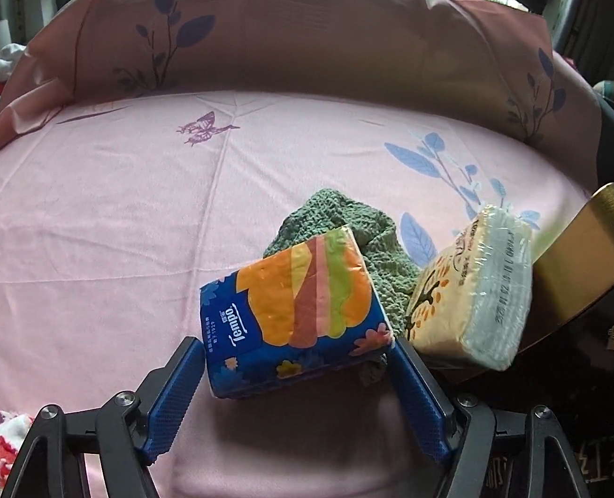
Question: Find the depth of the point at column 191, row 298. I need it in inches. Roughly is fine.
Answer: ~6 inches.

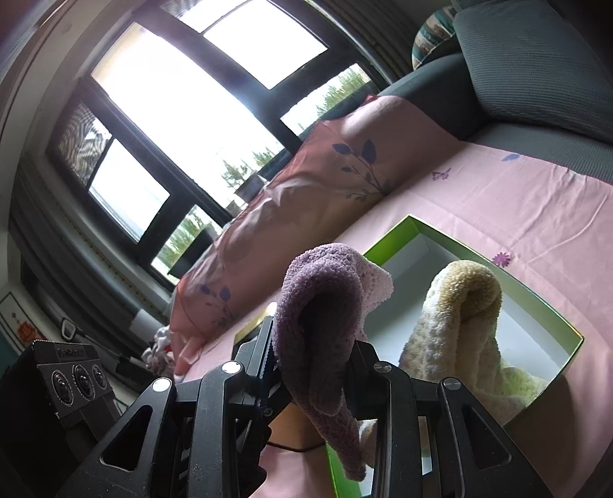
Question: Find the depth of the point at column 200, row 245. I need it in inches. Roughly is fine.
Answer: ~57 inches.

